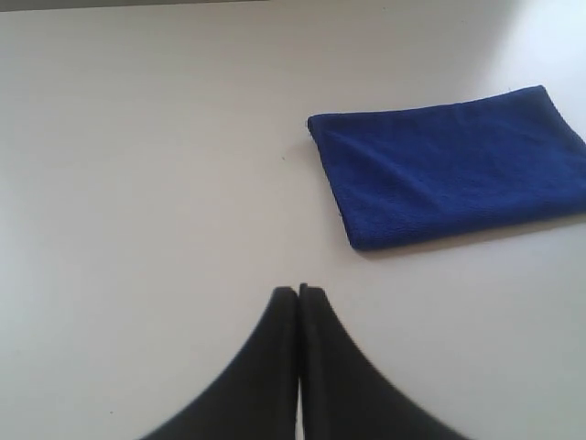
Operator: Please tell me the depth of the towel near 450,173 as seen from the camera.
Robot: 44.9 centimetres
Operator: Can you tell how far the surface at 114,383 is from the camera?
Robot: 30.5 centimetres
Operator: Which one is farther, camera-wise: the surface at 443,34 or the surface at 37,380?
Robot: the surface at 443,34
